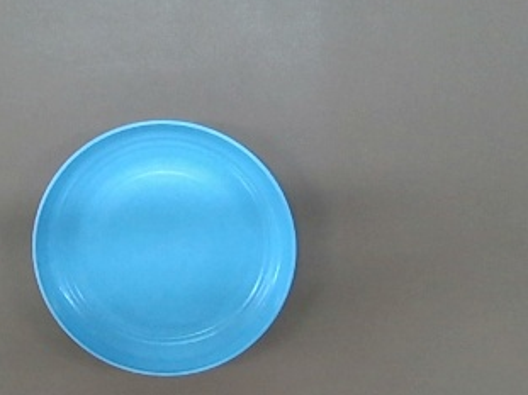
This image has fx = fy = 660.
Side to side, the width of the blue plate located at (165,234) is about 19.8cm.
